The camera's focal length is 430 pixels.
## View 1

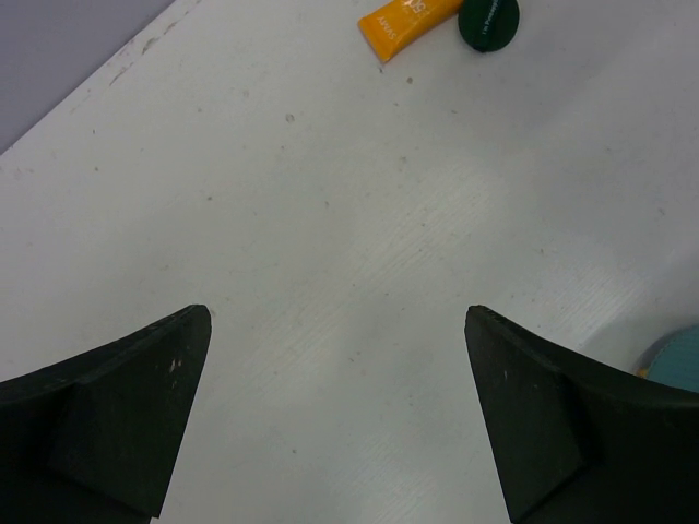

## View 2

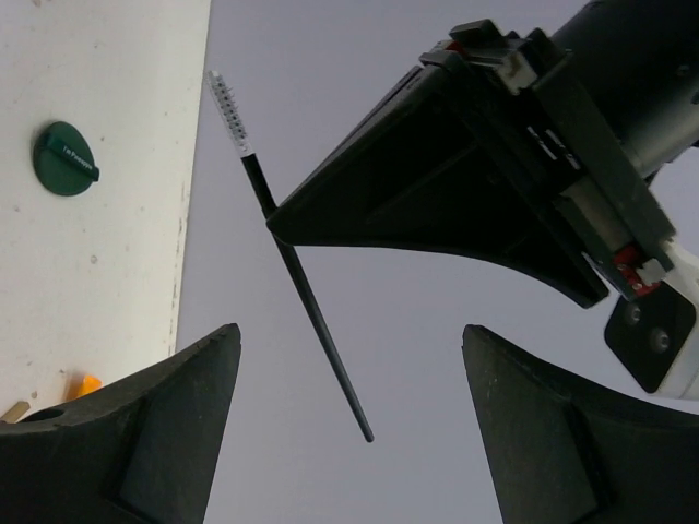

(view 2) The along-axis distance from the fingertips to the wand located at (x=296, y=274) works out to 3.0 cm.
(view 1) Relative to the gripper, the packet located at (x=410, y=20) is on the right.
